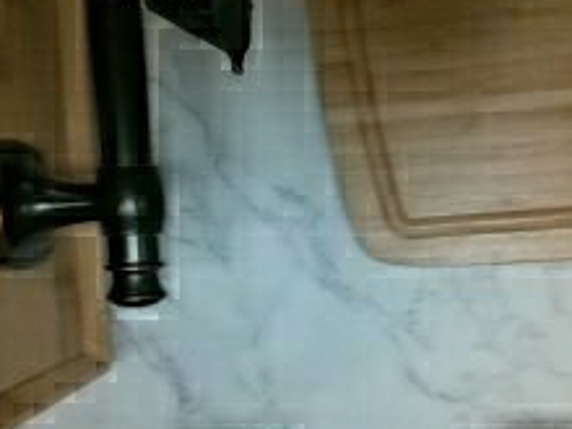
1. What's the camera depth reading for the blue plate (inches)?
No blue plate visible
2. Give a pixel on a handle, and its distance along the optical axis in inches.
(126, 170), 12.5 inches
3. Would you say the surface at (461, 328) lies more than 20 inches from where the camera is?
No
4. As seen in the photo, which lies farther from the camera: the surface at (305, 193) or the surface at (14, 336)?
The surface at (305, 193)
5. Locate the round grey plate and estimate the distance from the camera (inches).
Not found
